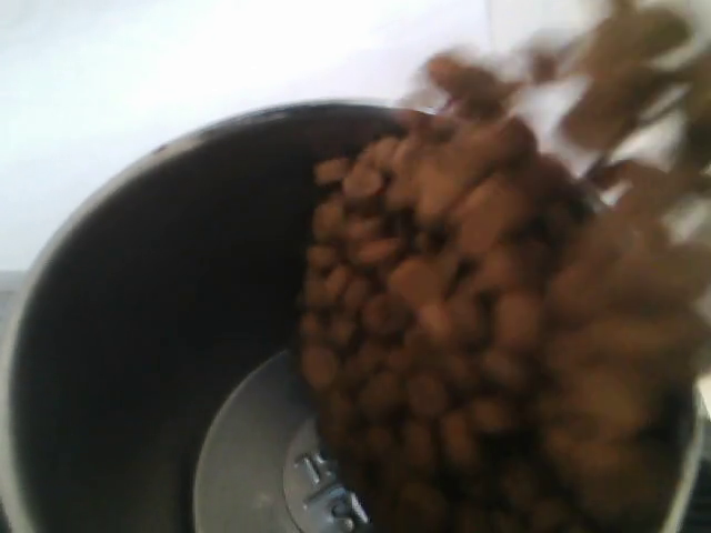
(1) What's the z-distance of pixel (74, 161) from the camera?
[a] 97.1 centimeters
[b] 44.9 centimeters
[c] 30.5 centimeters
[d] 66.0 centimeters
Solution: c
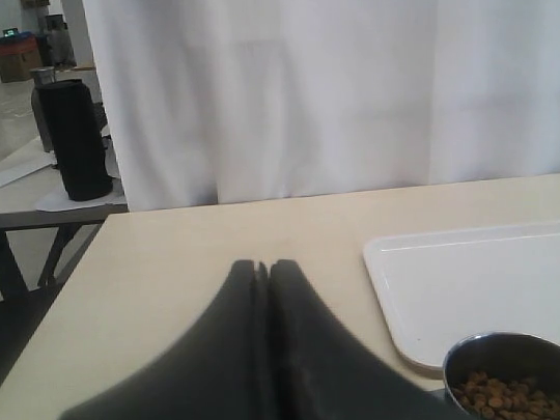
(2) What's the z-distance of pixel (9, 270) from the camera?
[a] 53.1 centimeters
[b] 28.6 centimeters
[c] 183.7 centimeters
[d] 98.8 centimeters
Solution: d
